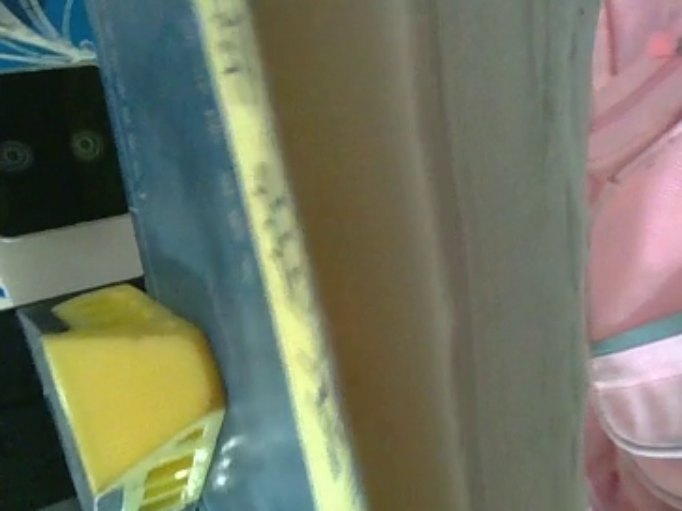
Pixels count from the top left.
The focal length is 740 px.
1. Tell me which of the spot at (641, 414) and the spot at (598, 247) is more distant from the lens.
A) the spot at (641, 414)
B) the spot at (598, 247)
B) the spot at (598, 247)
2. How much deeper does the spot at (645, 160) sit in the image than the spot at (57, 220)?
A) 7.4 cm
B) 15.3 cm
B) 15.3 cm
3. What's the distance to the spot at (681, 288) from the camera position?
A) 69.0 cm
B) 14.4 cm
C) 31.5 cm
C) 31.5 cm
